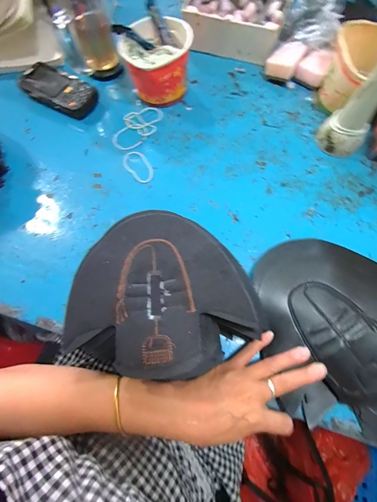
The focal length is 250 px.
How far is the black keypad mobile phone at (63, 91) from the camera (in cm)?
45.7
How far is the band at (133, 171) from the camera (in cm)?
41.1
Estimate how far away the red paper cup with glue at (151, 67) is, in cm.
43.8
